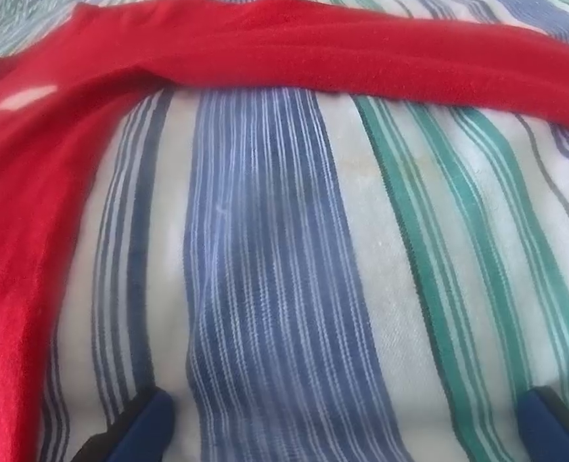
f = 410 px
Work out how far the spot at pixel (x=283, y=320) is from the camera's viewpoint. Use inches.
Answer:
3.7 in.
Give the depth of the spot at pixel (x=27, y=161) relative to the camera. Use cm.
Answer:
16.2 cm.
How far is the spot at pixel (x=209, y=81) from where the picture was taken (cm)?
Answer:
17.8 cm.
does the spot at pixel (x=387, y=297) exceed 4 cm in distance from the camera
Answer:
Yes.
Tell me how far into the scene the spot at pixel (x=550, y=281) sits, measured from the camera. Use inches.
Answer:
3.5 in.
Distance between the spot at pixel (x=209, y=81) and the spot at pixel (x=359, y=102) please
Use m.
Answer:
0.072 m.
